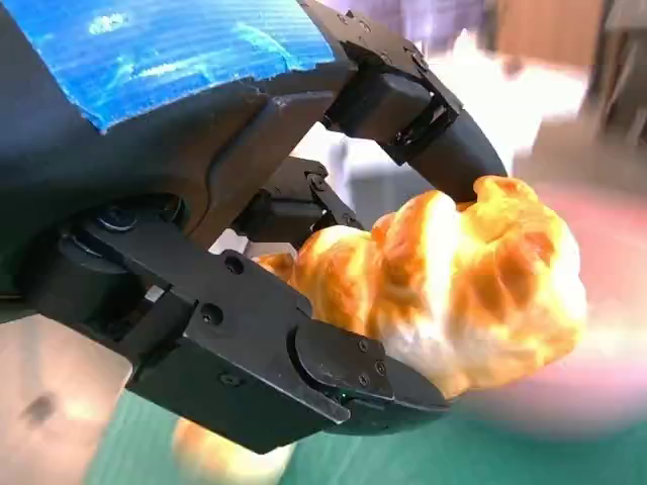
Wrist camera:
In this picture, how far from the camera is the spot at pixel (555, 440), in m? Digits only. 0.268
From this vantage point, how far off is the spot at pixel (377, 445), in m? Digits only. 0.285
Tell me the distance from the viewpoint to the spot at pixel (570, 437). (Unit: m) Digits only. 0.269
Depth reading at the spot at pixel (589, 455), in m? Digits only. 0.256
